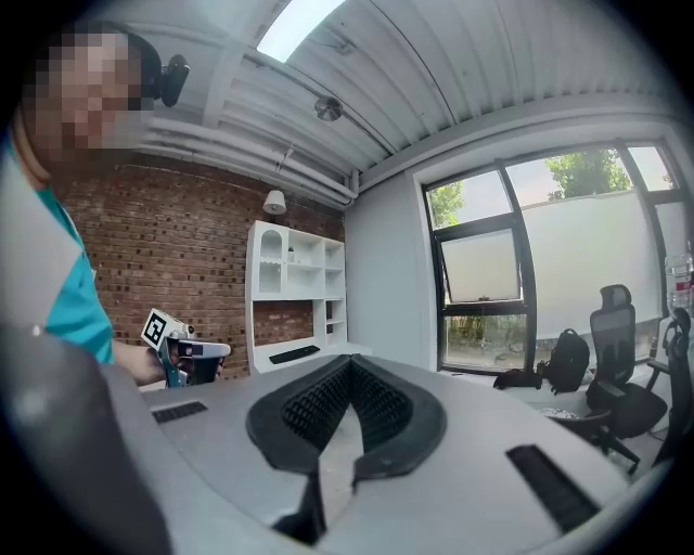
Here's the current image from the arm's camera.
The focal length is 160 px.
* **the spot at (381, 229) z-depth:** 77 in
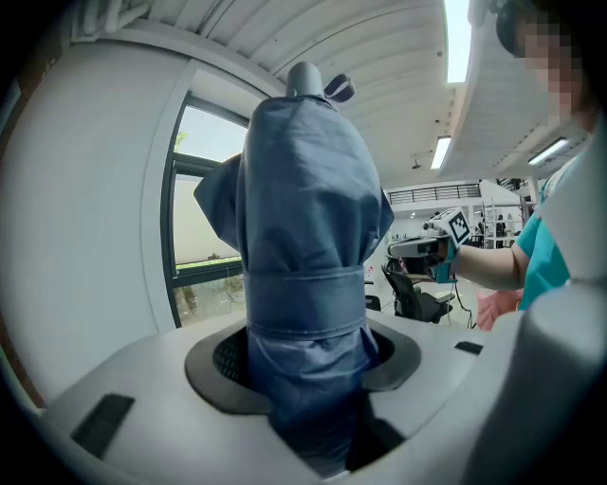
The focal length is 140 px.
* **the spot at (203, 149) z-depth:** 38 in
